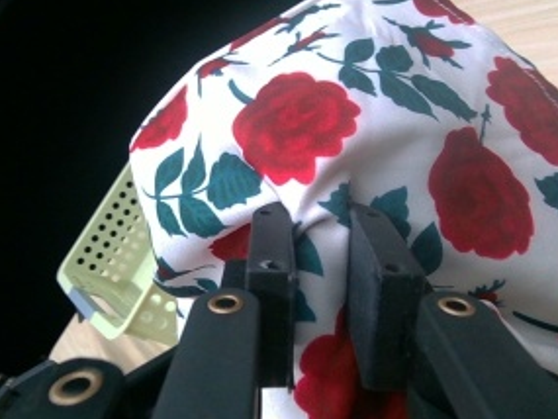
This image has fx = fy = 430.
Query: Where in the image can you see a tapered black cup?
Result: no tapered black cup in this image
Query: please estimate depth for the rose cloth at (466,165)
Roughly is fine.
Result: around 99 mm
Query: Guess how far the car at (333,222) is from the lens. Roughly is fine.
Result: can't see any car
